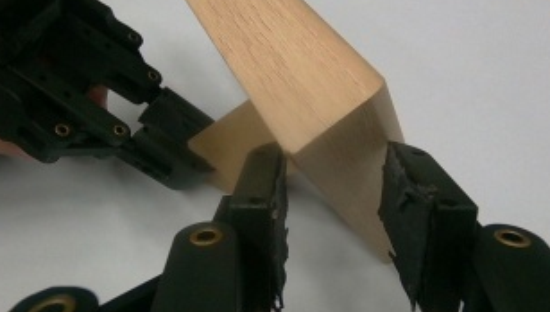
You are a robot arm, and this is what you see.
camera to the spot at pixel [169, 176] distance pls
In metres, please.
0.183 m
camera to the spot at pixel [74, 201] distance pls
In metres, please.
0.220 m
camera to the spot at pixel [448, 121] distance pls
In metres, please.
0.238 m
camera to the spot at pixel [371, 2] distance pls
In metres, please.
0.330 m
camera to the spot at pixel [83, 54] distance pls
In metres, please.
0.185 m
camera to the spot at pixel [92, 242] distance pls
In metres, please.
0.202 m
